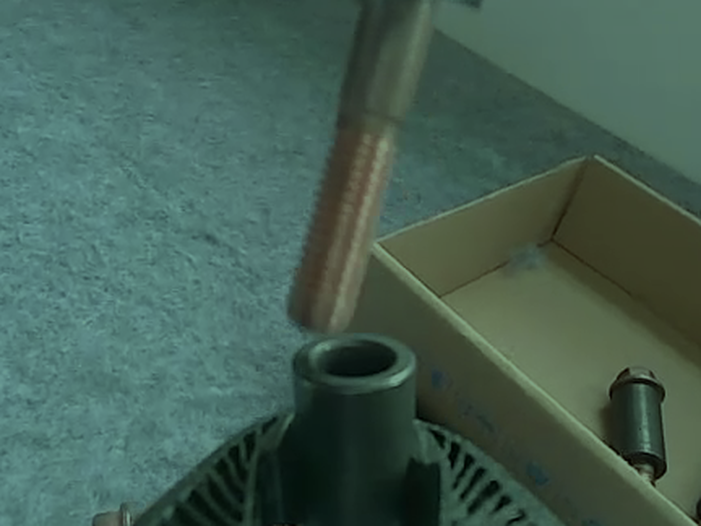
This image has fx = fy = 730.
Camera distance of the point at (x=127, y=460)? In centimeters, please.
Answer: around 23.4 cm
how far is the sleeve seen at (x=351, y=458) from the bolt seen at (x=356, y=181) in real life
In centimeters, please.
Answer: around 3.8 cm
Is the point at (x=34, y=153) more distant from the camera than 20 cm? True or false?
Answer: true
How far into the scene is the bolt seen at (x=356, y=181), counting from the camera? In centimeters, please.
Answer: around 9.2 cm
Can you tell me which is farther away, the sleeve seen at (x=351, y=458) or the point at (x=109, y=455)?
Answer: the point at (x=109, y=455)
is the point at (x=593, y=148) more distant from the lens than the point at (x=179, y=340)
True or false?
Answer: true
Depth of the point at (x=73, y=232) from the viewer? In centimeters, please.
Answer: around 31.3 cm
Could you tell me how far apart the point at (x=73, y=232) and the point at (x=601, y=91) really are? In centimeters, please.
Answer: around 34.6 cm
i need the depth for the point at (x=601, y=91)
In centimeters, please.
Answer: around 48.6 cm
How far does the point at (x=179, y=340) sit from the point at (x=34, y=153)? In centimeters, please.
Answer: around 13.7 cm
